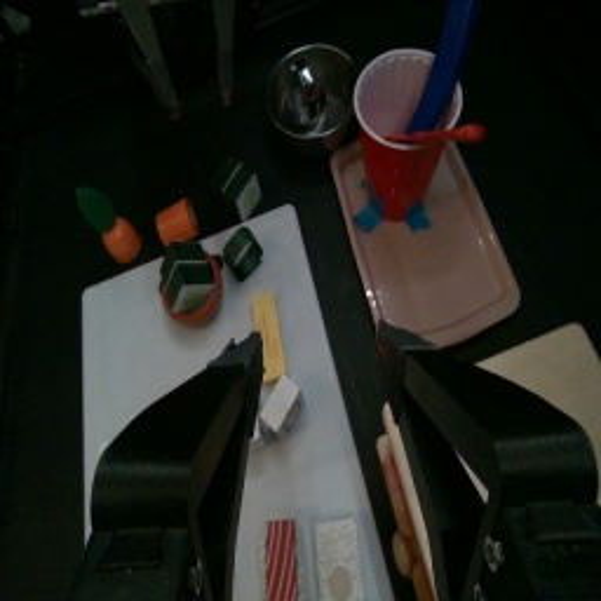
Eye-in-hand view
How far apart are the surface at (x=325, y=508) and the surface at (x=308, y=275) in real space, point to point? Round it. Write numbers in words. eighteen centimetres
Compute the depth of the surface at (x=280, y=496) in camera coordinates. Round it. Write numbers in words. thirty-four centimetres
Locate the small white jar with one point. small white jar not visible
Is a pink tray in the frame? yep
How far apart, point to point, are the surface at (x=259, y=313) and the metal cup at (x=308, y=88)? Round it. Write numbers in words. twenty-two centimetres
